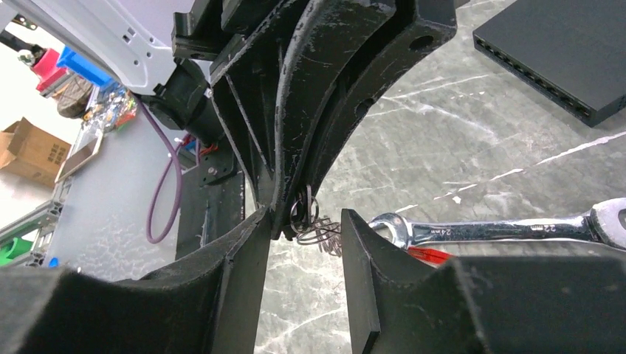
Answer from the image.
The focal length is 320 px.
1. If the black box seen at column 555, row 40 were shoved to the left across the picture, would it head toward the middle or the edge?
The middle.
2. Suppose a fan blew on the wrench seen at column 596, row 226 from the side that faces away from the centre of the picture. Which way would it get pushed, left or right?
Left.
